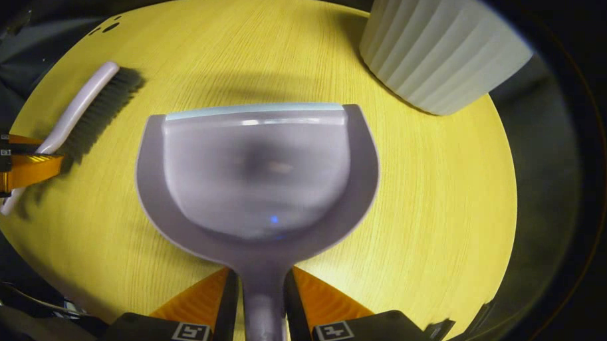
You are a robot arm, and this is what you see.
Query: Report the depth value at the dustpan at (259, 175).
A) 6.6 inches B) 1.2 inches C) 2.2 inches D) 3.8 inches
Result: A)
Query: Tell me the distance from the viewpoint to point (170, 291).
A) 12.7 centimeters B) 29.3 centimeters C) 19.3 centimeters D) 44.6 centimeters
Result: A)
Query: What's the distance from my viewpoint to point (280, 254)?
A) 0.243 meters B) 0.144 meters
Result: B)
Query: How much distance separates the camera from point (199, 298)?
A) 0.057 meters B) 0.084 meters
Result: B)
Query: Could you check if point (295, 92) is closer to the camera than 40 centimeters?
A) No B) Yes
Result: B)
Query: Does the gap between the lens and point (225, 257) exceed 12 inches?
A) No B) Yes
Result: A)
